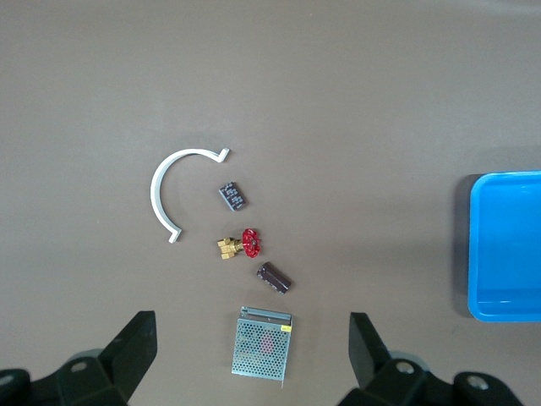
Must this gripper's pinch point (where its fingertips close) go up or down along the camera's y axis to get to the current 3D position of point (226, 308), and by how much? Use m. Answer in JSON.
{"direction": "down", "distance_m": 0.134}

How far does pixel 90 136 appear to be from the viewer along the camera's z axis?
1.994 ft

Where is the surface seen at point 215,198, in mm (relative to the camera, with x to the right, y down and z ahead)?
(-108, -15, 608)

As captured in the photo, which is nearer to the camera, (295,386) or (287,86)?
(287,86)

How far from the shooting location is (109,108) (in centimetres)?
60.0

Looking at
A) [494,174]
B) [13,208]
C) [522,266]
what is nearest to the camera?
[494,174]

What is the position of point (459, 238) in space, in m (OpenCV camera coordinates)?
(0.339, 0.059, 0.592)

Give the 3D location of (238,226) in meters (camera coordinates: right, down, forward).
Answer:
(-0.064, 0.037, 0.612)

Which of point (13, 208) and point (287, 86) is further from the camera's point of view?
point (13, 208)

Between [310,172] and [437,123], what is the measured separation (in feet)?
0.776

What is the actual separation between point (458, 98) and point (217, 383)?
0.699 m

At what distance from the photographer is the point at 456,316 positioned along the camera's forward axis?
609mm

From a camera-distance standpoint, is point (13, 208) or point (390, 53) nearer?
point (390, 53)

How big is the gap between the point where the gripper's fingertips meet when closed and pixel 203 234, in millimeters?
469

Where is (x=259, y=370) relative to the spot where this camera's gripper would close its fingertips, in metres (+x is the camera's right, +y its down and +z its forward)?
(-0.014, 0.241, 0.437)

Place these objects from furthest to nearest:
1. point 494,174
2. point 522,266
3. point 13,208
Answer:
point 13,208 → point 522,266 → point 494,174

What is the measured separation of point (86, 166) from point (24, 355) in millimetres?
415

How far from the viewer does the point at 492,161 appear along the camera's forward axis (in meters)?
0.573

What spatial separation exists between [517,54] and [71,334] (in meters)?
0.977

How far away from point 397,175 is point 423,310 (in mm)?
259

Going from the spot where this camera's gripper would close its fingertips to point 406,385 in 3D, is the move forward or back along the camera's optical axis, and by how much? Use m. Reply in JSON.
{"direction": "back", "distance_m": 0.068}

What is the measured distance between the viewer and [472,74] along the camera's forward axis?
1.834 ft

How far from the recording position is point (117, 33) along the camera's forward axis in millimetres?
584

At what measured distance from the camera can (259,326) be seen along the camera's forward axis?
0.591m

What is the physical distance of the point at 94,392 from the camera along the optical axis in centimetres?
8.7

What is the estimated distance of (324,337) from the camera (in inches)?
24.69

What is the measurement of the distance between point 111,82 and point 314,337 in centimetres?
61.0
